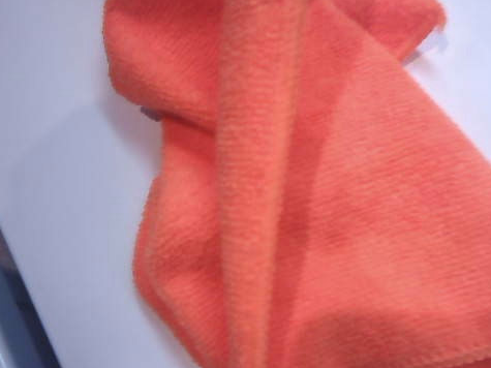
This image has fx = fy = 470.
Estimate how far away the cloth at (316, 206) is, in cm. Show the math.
Real size ≈ 13.4 cm
Endpoints: (147, 299), (457, 129)
Size in the image = √((457 - 147)² + (299 - 129)²) = 354 px
Depth = focal length × real size / size in the image = 470 × 13.4 / 354 = 17.8 cm
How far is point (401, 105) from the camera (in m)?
0.171
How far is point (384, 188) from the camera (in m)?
0.164
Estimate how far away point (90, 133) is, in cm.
22.5
